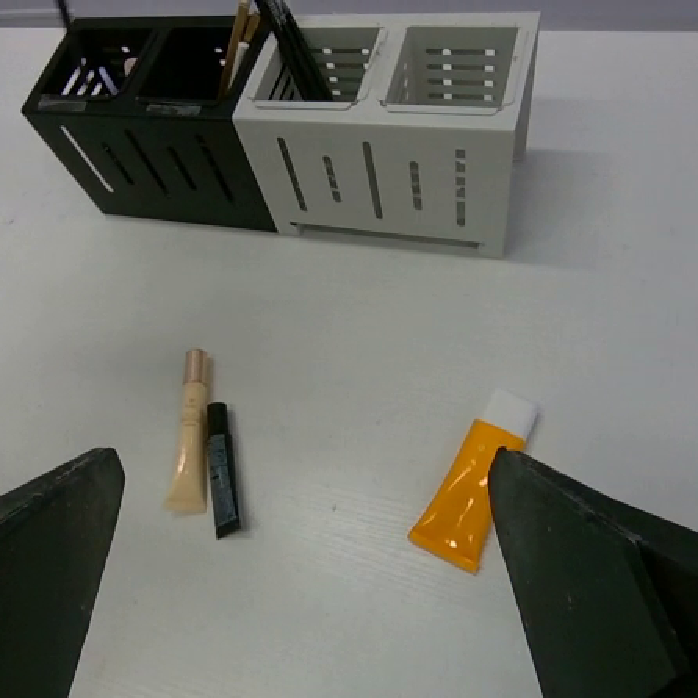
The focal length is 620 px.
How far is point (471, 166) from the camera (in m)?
0.394
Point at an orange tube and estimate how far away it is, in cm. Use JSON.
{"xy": [451, 531], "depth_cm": 38.6}
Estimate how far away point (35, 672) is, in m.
0.103
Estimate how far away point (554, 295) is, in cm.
44.8
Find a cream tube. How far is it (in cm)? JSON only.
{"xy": [187, 496], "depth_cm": 43.8}
